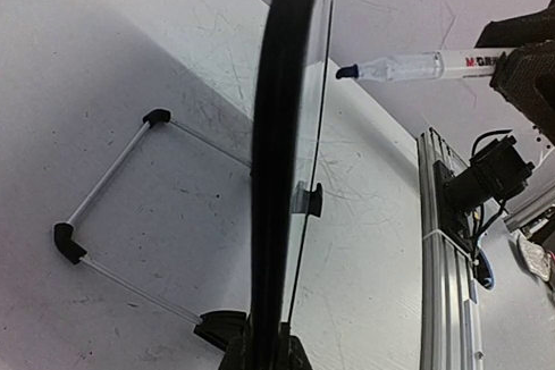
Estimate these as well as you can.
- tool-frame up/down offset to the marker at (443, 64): Up 6.3 centimeters
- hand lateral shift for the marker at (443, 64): Right 5.9 centimeters
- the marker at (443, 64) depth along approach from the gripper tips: 6.0 centimeters
